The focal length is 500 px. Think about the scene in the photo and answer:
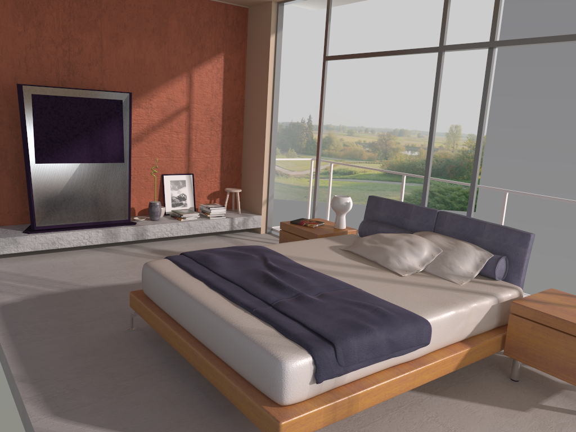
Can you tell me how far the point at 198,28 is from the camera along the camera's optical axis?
6.64 metres

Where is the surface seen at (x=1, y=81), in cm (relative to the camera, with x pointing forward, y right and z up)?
(541, -311, 146)

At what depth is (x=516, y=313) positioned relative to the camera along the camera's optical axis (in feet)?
10.9

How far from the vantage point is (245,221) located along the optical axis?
22.9ft

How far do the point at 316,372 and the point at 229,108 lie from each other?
210 inches

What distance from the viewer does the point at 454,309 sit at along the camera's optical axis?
3146 mm

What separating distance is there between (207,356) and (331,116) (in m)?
21.4

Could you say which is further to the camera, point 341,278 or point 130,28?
point 130,28

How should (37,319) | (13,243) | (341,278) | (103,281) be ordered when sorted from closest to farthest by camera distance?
(341,278) → (37,319) → (103,281) → (13,243)

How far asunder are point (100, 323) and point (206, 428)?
1640 mm

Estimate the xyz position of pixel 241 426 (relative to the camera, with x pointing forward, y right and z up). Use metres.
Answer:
(2.75, -0.26, -1.16)

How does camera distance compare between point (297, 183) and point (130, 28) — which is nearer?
point (130, 28)

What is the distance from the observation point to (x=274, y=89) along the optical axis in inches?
269

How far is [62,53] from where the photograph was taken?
5718mm

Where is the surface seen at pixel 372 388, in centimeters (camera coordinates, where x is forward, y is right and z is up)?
(266, 45, -92)

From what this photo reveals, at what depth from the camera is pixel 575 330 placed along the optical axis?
9.94ft

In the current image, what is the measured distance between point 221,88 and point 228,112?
340 millimetres

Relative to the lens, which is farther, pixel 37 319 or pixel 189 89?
pixel 189 89

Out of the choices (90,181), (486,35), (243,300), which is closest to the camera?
(243,300)

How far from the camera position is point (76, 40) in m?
5.79

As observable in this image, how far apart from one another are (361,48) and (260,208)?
17707 millimetres

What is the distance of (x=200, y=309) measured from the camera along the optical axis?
9.76 ft

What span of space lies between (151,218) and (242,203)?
62.4 inches
